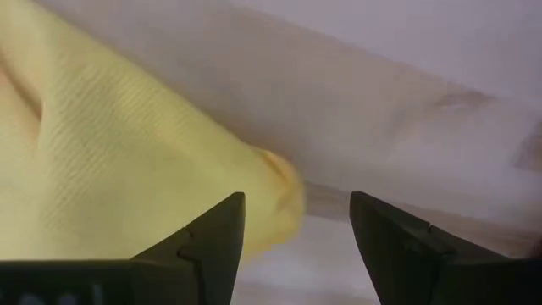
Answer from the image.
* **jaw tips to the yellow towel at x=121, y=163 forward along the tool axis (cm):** 2.3
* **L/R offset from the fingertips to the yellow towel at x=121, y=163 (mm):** left: 81
